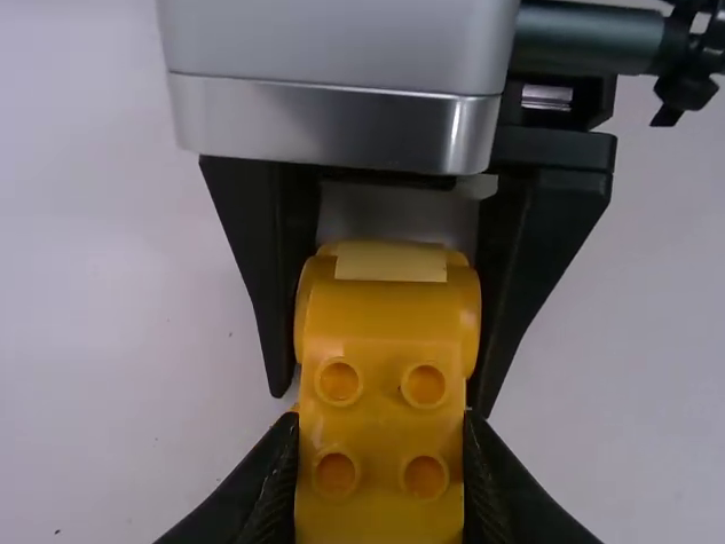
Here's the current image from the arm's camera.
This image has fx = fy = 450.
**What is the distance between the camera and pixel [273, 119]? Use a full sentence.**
The distance between the camera and pixel [273, 119] comes out to 7.1 centimeters.

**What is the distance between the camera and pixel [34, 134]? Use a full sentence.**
The distance between the camera and pixel [34, 134] comes out to 19.2 centimeters.

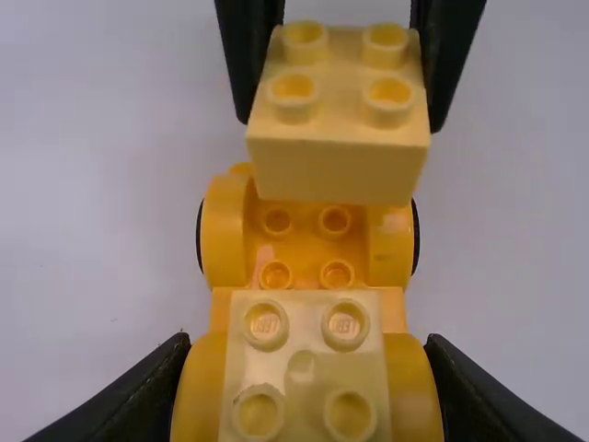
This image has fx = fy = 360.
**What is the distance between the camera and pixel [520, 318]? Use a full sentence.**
The distance between the camera and pixel [520, 318] comes out to 11.0 centimeters.

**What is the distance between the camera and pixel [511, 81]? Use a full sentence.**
The distance between the camera and pixel [511, 81] comes out to 15.7 centimeters.

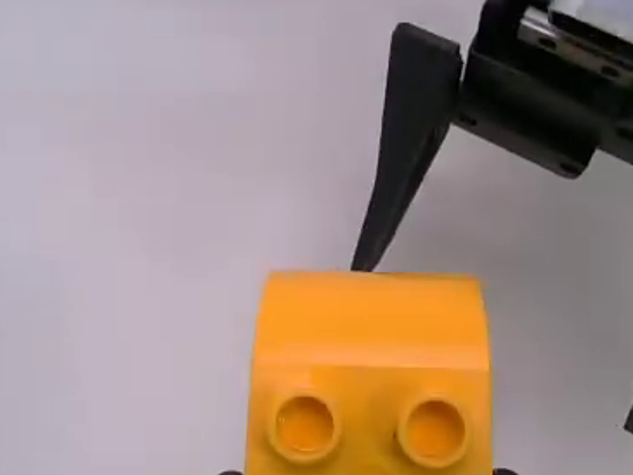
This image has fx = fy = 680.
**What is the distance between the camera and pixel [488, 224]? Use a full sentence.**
The distance between the camera and pixel [488, 224] comes out to 32.7 centimeters.

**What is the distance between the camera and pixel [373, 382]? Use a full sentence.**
The distance between the camera and pixel [373, 382] comes out to 8.8 centimeters.

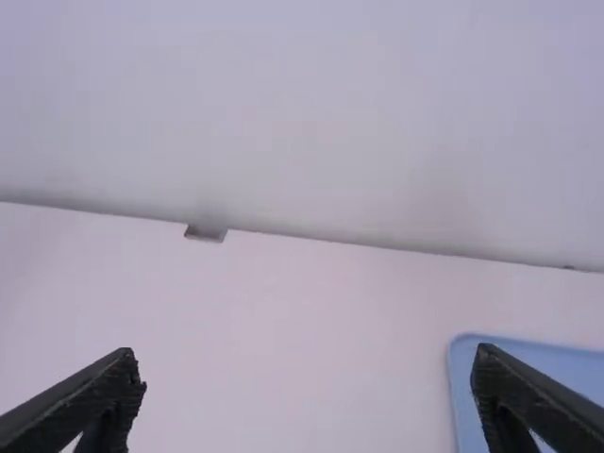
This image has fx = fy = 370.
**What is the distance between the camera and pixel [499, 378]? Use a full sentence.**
The distance between the camera and pixel [499, 378] comes out to 8.1 centimeters.

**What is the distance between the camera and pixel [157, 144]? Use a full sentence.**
The distance between the camera and pixel [157, 144] comes out to 53.7 centimeters.

